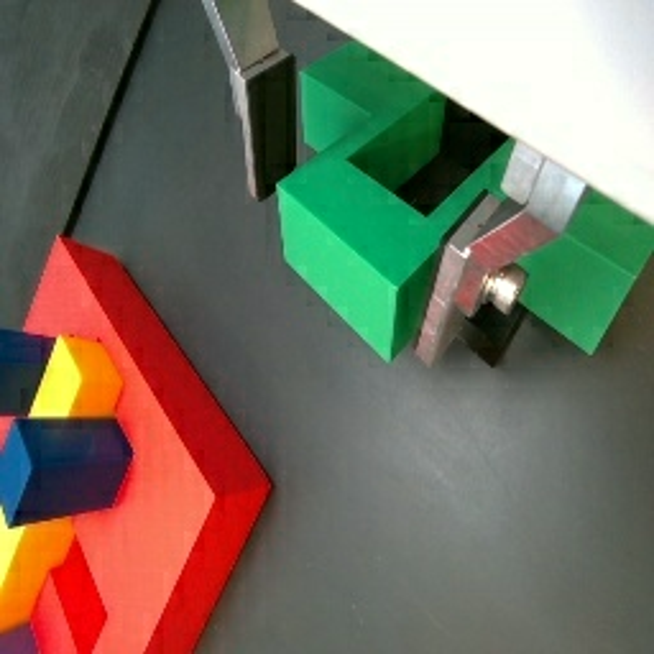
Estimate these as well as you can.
1. Is point (x=139, y=141) more in the foreground than point (x=417, y=402)?
no
2. please estimate depth for point (x=39, y=302)
I need it in inches. Roughly is fine.
13 in
3. Would you say point (x=627, y=397) sits under 4 in away from the camera?
no
4. Need depth of point (x=77, y=282) from the camera. I need it in inches. Roughly is fine.
12 in
5. Which object lies further away from the lens, point (x=113, y=77) or point (x=407, y=599)?
point (x=113, y=77)
6. Roughly how far is point (x=407, y=599) from point (x=139, y=141) in the actual scene (inches)? Roughly is fine.
14 in
7. What is the distance between point (x=113, y=77) and point (x=417, y=402), measured point to point (inches)? Roughly is fine.
15 in
